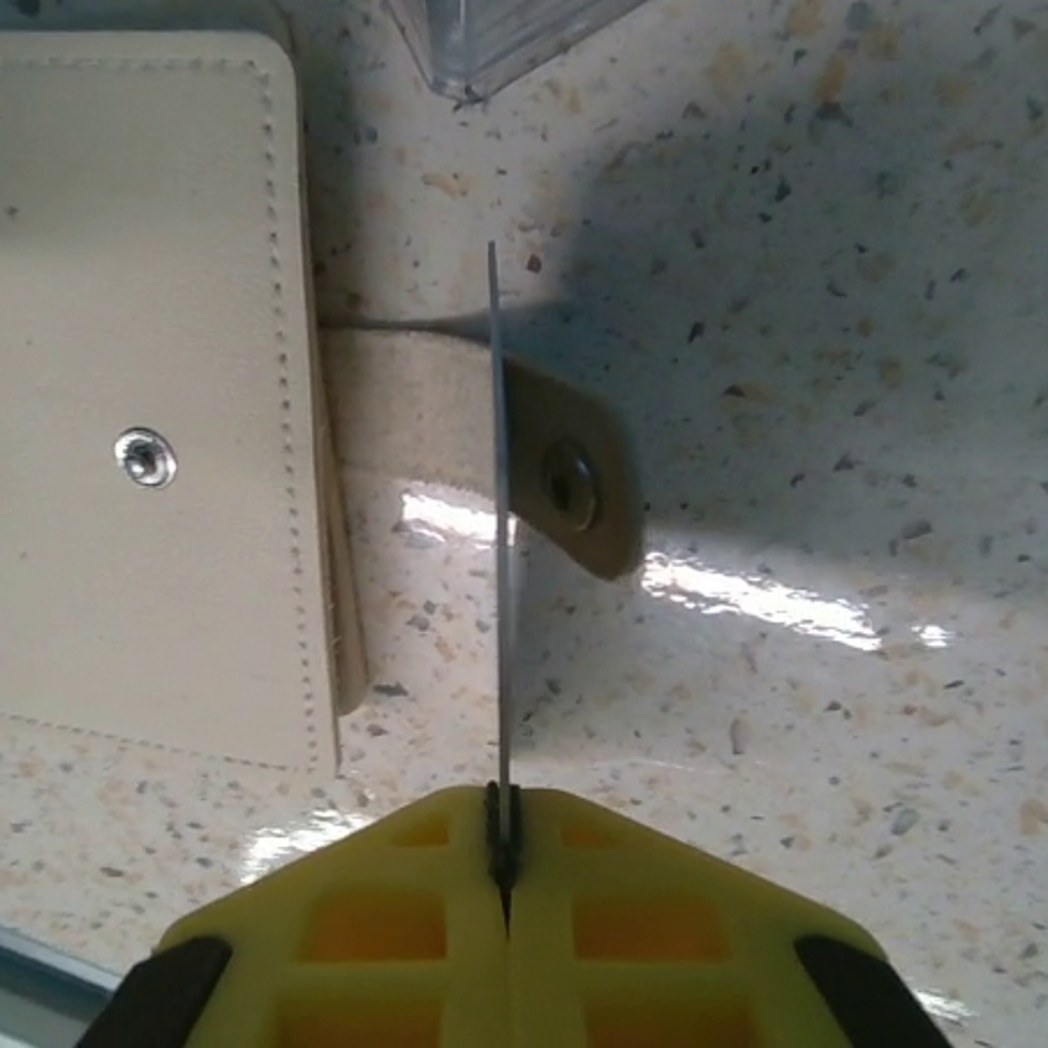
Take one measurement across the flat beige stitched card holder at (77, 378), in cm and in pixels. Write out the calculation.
Real size: about 10.2 cm
Opposite edges: (34, 33), (106, 732)
Size in pixels = sqrt((106 - 34)^2 + (732 - 33)^2) = 703 px
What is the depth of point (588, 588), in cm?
13.1
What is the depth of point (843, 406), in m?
0.111
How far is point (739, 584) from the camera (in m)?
0.124
